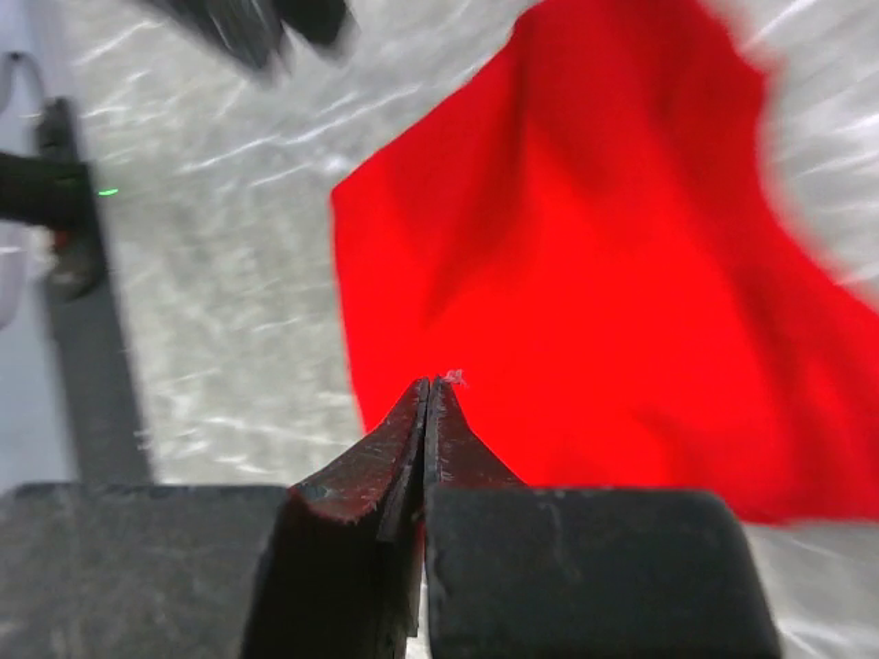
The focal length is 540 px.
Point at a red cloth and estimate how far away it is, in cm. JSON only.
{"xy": [569, 240], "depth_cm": 23.7}
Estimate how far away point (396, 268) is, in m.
0.283
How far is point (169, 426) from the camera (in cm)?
43.3
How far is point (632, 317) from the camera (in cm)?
22.5
